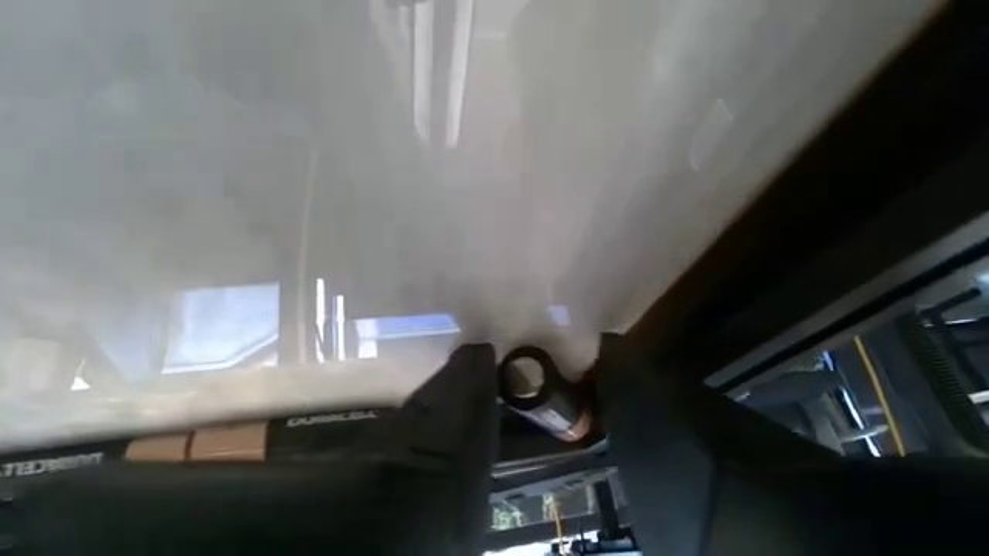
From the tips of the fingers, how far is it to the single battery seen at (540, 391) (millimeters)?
7 mm
